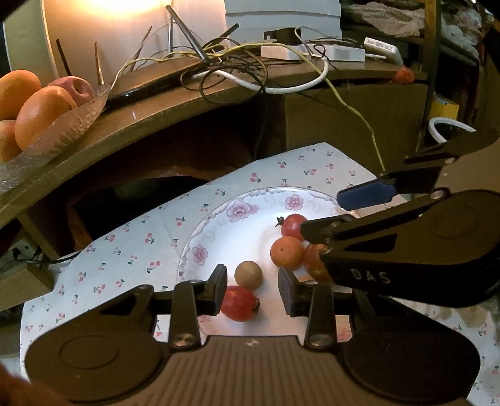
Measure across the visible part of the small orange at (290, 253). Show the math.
Real size ≈ 3.0 cm
Edges: (271, 245), (303, 259)
Size in the image = √((303 - 271)² + (259 - 245)²) = 35 px
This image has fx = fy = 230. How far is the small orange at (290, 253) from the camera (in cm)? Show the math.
Distance from the camera = focal length · real size / size in the image = 230 · 3.0 / 35 = 19.7 cm
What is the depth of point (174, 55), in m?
0.362
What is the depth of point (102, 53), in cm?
37.4
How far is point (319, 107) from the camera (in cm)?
31.3
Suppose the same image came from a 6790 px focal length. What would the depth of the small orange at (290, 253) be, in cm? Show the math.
Distance from the camera = focal length · real size / size in the image = 6790 · 3.0 / 35 = 582.0 cm
